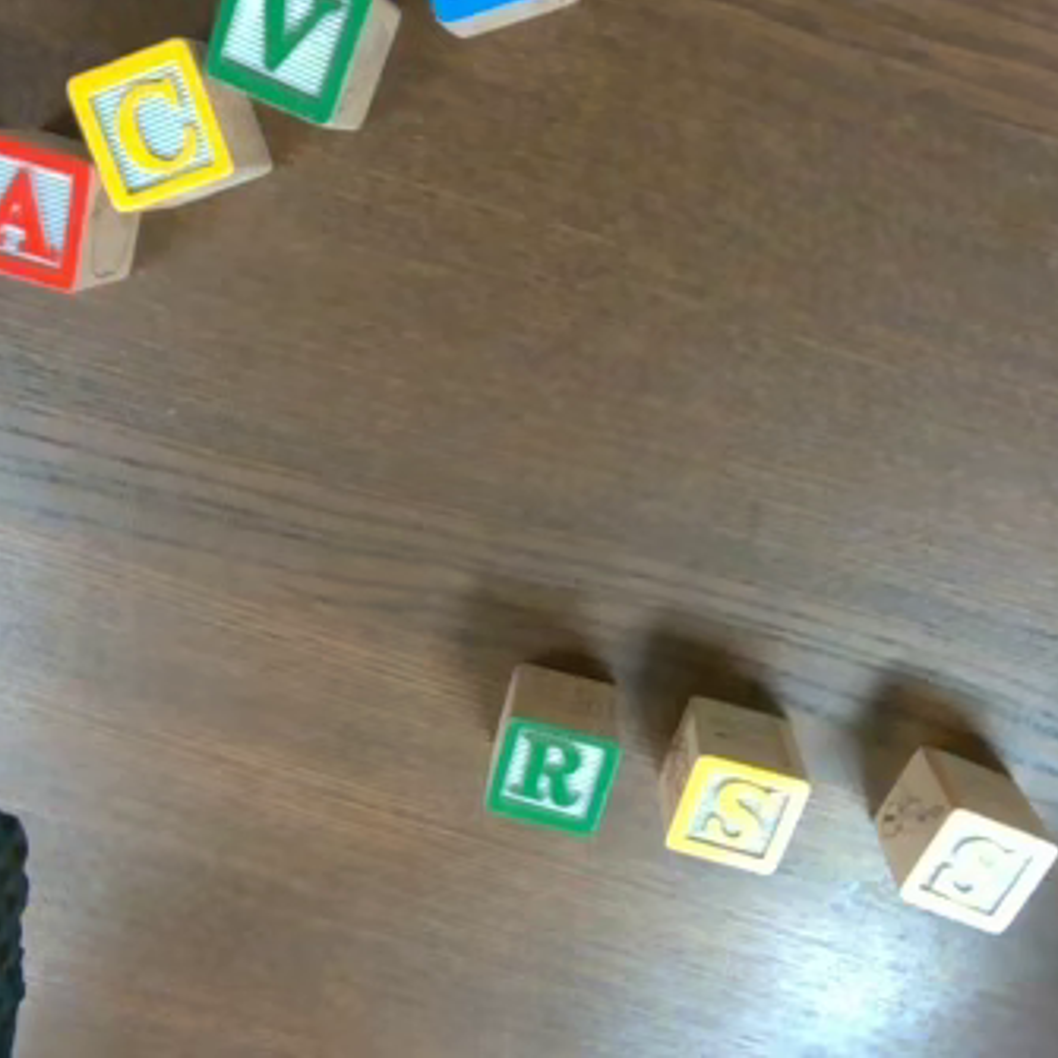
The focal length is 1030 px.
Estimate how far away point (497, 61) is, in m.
0.243
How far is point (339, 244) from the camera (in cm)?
25.8
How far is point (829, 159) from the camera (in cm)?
24.4
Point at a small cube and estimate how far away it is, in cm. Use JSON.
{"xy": [971, 851], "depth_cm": 26.4}
